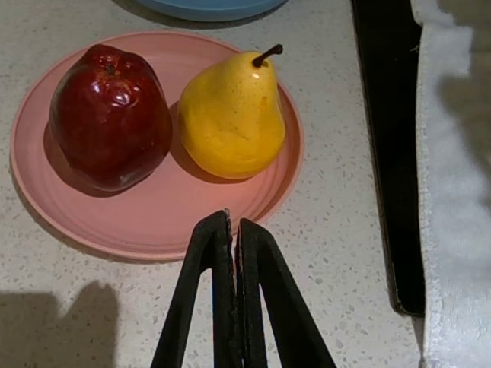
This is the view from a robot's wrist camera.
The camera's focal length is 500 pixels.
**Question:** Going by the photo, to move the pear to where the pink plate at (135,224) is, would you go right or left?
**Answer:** left

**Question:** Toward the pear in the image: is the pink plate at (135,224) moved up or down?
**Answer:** up

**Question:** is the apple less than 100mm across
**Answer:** Yes.

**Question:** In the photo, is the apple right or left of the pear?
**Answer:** left

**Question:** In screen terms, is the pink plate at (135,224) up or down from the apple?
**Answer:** down

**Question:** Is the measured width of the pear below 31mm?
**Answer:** No.

